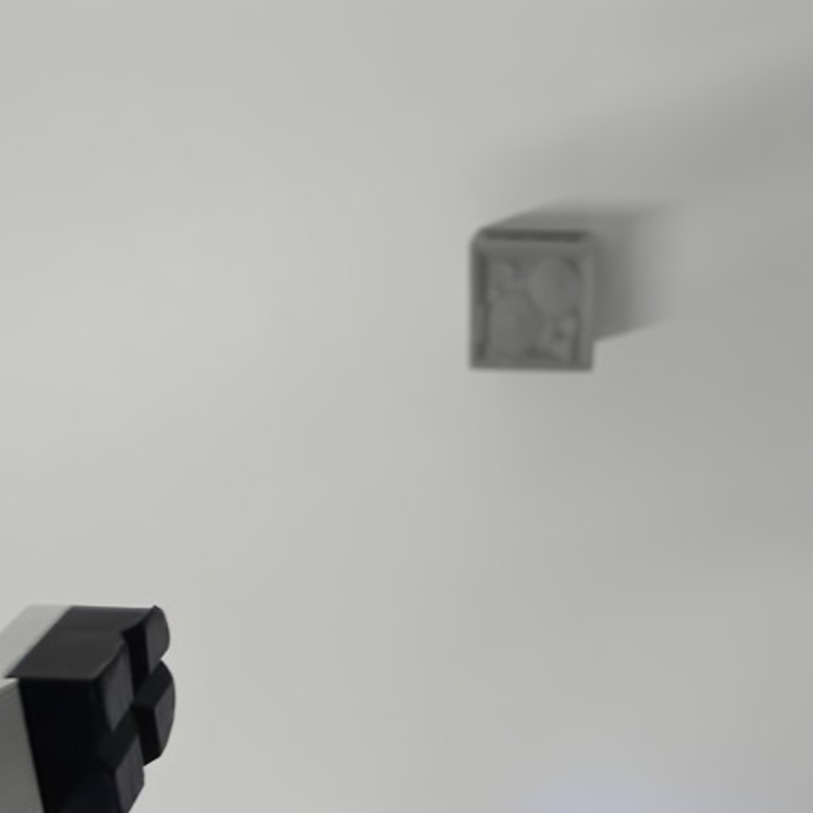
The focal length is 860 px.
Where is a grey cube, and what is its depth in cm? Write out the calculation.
Location: (532, 275)
Edge pixels: (472, 297), (594, 300)
Apparent span = sqrt((594 - 472)^2 + (300 - 297)^2) = 122 px
Physical span ≈ 5.1 cm
Depth = focal length * physical span / apparent span = 860 * 5.1 / 122 = 36.0 cm
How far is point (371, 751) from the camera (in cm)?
48.0
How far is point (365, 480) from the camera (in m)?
0.434
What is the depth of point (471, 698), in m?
0.469
